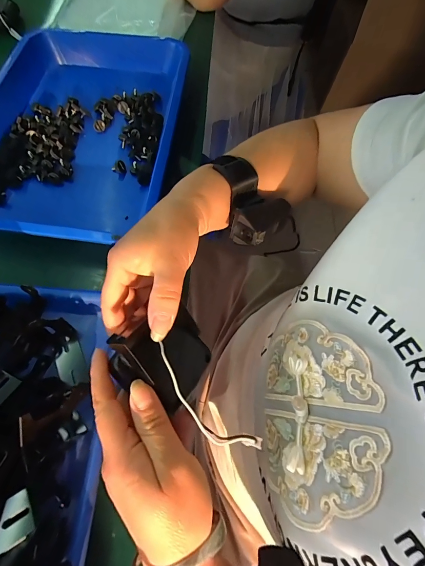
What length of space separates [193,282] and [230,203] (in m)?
0.300

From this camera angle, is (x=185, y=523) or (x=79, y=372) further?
(x=79, y=372)

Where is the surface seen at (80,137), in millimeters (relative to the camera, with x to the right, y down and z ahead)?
(-191, -211, 389)

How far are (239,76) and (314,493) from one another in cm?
93.1

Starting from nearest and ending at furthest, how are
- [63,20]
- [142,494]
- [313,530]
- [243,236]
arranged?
[142,494] < [313,530] < [243,236] < [63,20]

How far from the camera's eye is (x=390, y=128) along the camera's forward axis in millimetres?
238

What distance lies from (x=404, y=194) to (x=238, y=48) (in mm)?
739

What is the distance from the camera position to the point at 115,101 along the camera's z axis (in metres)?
0.407

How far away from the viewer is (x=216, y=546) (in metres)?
0.209

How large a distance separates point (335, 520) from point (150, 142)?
1.333ft

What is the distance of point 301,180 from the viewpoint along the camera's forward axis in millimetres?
304

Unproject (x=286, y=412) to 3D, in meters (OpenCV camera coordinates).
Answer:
(0.056, 0.098, 0.255)

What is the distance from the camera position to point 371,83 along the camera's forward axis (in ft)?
4.139

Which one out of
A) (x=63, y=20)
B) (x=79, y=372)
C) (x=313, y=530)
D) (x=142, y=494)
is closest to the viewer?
(x=142, y=494)

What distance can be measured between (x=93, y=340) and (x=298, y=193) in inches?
10.49

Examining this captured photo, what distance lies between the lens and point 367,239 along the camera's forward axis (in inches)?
9.04

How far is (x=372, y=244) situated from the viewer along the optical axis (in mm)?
226

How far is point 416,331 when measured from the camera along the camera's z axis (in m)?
0.204

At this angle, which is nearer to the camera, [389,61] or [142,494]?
[142,494]

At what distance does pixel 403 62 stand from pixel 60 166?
58.05 inches

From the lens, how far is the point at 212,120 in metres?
0.927

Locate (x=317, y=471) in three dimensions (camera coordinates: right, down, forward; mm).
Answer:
(66, 118, 217)

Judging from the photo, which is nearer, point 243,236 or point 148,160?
point 243,236
